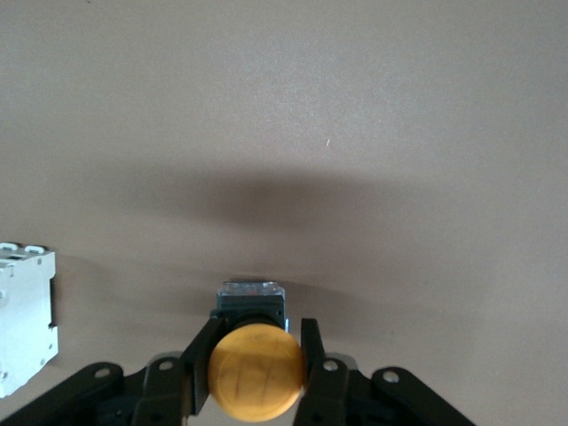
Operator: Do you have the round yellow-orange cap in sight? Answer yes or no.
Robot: Yes
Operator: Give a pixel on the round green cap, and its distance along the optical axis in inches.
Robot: I can't answer that: there isn't a round green cap in the photo.
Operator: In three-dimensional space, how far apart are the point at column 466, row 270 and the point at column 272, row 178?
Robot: Around 5.1 inches
